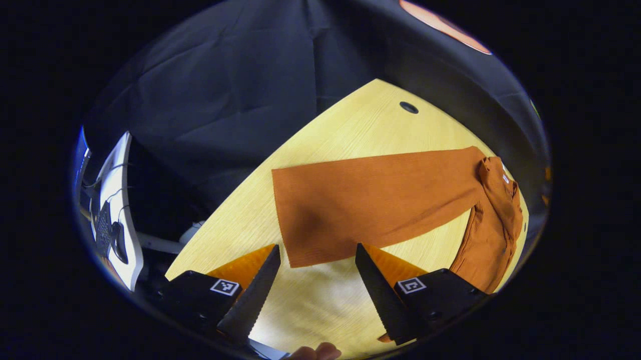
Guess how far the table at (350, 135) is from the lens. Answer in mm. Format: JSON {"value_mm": 250}
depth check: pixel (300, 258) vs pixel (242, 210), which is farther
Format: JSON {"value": "pixel (242, 210)"}
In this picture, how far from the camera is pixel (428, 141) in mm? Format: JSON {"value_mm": 258}
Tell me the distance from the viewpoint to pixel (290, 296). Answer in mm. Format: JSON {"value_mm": 130}
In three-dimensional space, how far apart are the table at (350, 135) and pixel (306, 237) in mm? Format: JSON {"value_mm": 190}
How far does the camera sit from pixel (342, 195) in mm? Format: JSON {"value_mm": 192}
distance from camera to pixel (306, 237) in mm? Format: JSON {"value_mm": 165}
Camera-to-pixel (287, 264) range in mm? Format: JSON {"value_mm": 149}
